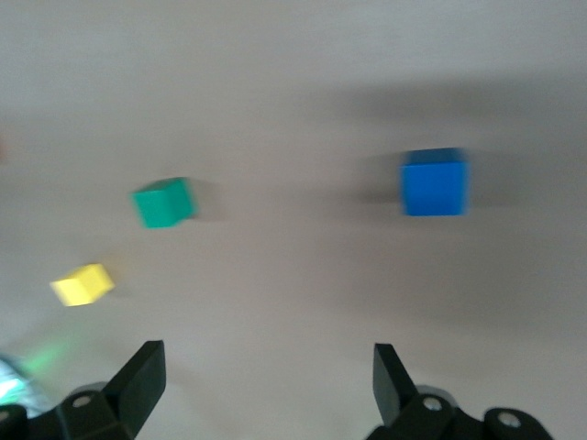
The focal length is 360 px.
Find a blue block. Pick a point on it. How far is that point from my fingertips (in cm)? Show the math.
Where the fingertips would meet: pixel (272, 350), depth ≈ 16.4 cm
Blue block: pixel (433, 181), depth ≈ 30.7 cm
Forward = object depth - fingertip depth = 30.7 - 16.4 = 14.3 cm
Right of the fingertips ≈ 13.0 cm
Down from the fingertips ≈ -9.4 cm
Total distance = √(forward² + right² + down²) = √(14.3² + 13.0² + (-9.4)²) = 21.5 cm
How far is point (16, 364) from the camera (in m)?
0.864
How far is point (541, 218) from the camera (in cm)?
33.4
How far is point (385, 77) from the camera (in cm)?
32.7
